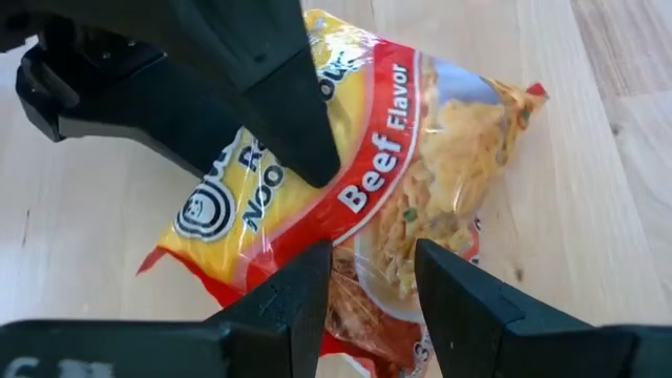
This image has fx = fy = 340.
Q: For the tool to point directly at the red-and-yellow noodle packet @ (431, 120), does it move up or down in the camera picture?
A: up
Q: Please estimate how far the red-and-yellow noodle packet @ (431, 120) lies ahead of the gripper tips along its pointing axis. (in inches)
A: 0.4 in
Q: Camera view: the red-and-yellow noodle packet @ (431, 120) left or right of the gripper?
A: right
